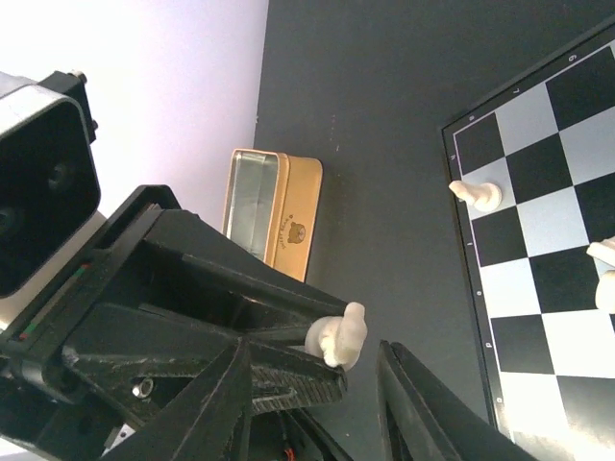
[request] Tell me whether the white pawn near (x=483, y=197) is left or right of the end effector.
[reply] Right
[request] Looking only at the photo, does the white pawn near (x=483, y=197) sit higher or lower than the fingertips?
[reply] Higher
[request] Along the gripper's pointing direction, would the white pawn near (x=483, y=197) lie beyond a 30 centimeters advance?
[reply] No
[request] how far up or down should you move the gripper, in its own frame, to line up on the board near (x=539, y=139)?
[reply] Up: 0.026 meters
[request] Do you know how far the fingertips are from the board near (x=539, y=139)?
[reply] ~0.194 meters
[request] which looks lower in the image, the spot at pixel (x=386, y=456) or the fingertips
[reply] The spot at pixel (x=386, y=456)
